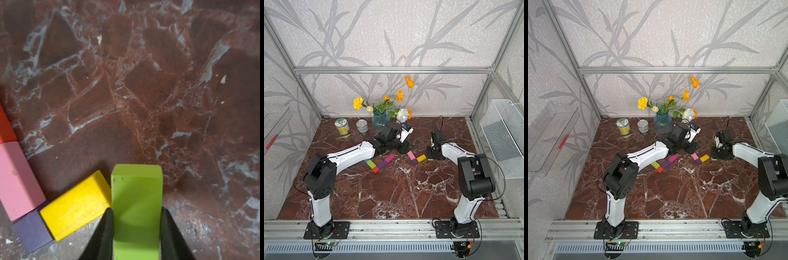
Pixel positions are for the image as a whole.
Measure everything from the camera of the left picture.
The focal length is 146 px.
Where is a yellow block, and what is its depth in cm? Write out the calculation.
Location: (76, 205)
Edge pixels: (68, 190), (89, 221)
Apparent size = √((89 - 68)² + (221 - 190)²) = 37 px
Physical size ≈ 2.9 cm
Distance = focal length × physical size / apparent size = 146 × 2.9 / 37 = 11.4 cm
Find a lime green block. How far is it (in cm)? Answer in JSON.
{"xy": [136, 194], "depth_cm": 8.6}
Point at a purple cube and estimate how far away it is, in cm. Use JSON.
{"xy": [31, 230], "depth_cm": 12.8}
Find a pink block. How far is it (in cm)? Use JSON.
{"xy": [11, 180], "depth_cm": 12.7}
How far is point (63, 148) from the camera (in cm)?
13.4
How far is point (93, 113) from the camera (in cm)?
12.7
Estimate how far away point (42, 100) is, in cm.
13.4
